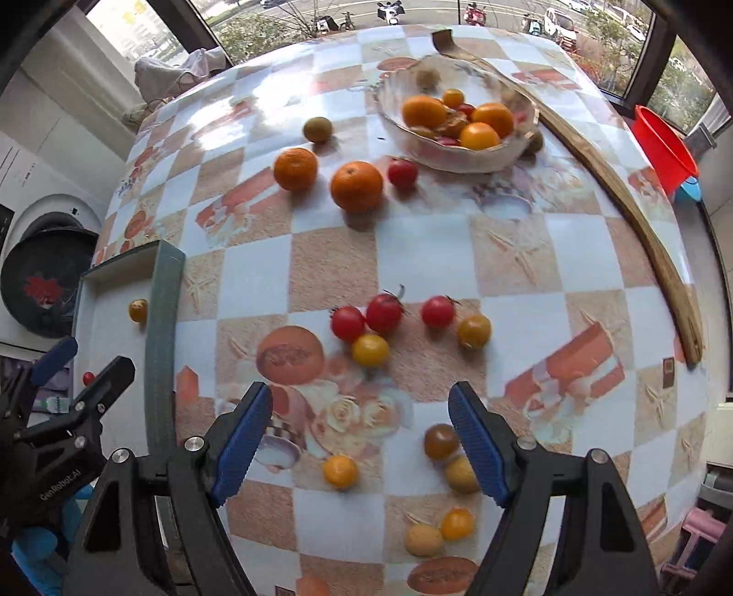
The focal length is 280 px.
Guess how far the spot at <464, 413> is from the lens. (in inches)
Approx. 3.6in

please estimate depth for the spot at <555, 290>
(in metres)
Approx. 0.161m

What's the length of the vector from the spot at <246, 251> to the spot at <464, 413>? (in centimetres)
Approx. 20.2cm

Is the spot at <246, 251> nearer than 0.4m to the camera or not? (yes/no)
Yes

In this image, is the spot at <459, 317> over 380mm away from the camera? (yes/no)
No

